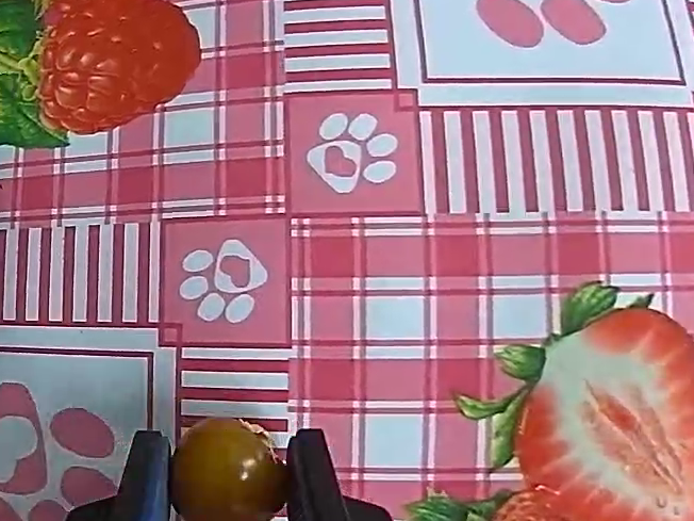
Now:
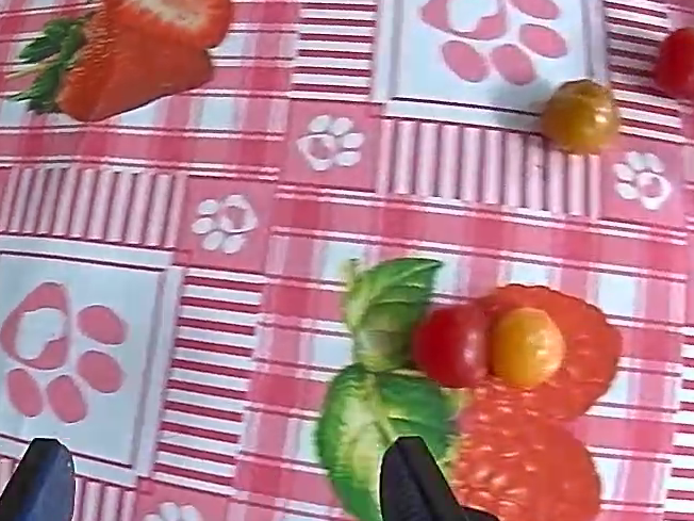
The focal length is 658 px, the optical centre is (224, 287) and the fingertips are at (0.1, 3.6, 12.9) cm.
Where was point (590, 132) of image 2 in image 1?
out of view
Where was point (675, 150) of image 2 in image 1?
out of view
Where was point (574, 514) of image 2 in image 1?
[170, 71]
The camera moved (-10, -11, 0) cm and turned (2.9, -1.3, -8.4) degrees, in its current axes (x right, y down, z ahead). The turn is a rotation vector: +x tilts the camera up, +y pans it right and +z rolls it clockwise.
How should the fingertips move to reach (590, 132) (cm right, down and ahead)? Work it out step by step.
Same point in image 1: out of view, so can't triangulate
Depth ≈ 16.0 cm
Right of the camera ≈ 10.3 cm
Down from the camera ≈ -4.3 cm
Offset = (right, down, depth) - fingertips = (10.3, -4.3, 16.0) - (0.1, 3.6, 12.9) = (10.2, -7.9, 3.1) cm
Would closing now pinch that exact spot? no
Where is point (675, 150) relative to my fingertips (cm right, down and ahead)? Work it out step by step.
Same point in image 1: out of view, so can't triangulate
Depth ≈ 16.5 cm
Right of the camera ≈ 13.9 cm
Down from the camera ≈ -4.2 cm
Offset = (right, down, depth) - fingertips = (13.9, -4.2, 16.5) - (0.1, 3.6, 12.9) = (13.8, -7.8, 3.6) cm
Would closing now pinch that exact spot? no
